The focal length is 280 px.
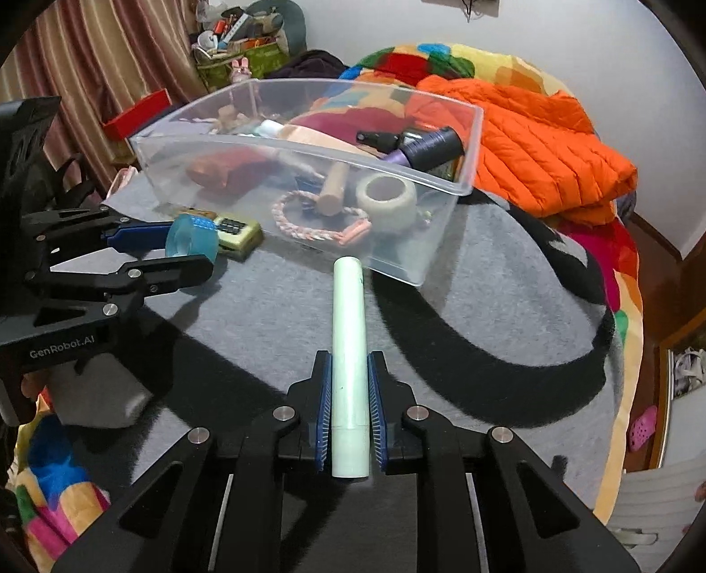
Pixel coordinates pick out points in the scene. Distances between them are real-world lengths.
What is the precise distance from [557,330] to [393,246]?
119 millimetres

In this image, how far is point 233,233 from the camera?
164 mm

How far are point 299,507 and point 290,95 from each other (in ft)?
1.104

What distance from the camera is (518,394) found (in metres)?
0.120

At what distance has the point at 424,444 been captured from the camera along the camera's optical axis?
65mm

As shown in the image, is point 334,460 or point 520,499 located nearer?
point 520,499

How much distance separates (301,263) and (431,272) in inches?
3.18

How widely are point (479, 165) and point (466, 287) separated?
0.912 feet

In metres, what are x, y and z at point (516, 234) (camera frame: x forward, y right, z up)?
(0.170, 0.116, 0.038)

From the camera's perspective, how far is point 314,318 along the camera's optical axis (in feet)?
0.474

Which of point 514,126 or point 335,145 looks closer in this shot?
point 335,145

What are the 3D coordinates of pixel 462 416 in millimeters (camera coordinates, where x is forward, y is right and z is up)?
(115, 53, -62)

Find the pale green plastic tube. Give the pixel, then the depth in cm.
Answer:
(349, 349), 11.6 cm

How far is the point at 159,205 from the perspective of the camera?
21.3 centimetres

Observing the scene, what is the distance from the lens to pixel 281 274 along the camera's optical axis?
162mm

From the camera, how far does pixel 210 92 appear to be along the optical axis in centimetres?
138.3

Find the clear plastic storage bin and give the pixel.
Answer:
(441, 186)

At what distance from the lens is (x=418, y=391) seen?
12.4 cm

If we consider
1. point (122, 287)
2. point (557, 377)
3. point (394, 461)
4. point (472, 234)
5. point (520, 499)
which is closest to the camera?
point (520, 499)

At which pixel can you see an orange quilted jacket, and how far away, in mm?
[544, 144], 320 mm
